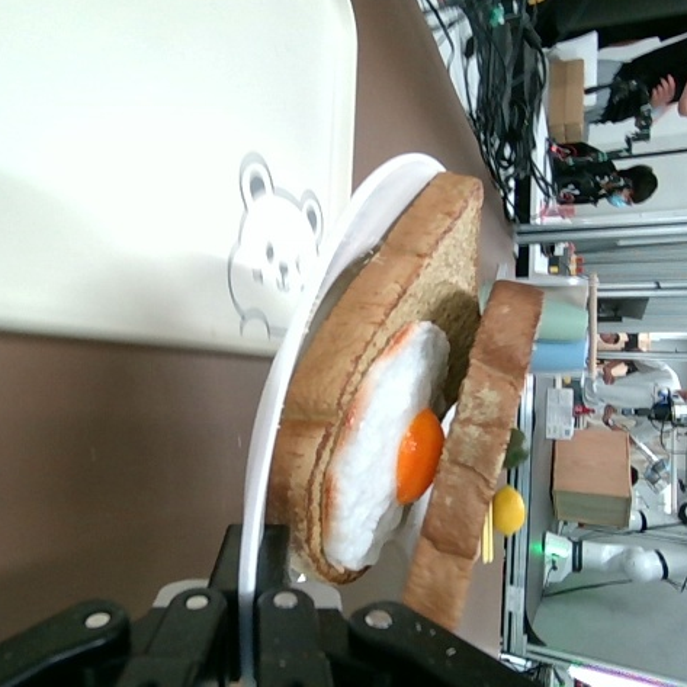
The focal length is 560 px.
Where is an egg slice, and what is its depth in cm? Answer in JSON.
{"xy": [384, 462], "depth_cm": 18.1}
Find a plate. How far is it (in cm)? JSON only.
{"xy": [388, 192], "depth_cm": 17.9}
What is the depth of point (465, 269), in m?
0.212
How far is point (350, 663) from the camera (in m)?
0.107
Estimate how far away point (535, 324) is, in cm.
18.4
